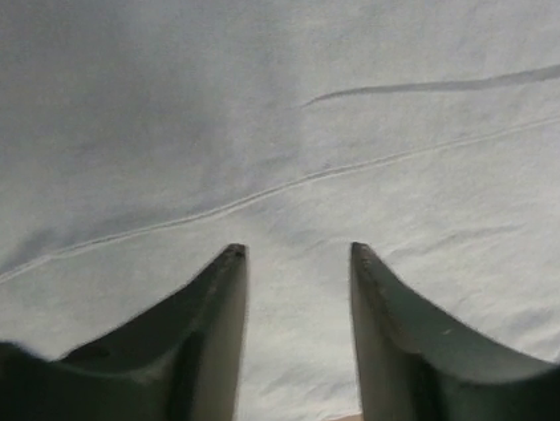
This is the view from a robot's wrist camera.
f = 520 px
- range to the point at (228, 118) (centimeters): 18.0
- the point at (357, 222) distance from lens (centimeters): 22.5
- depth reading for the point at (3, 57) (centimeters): 14.9
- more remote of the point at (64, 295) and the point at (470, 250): point at (470, 250)
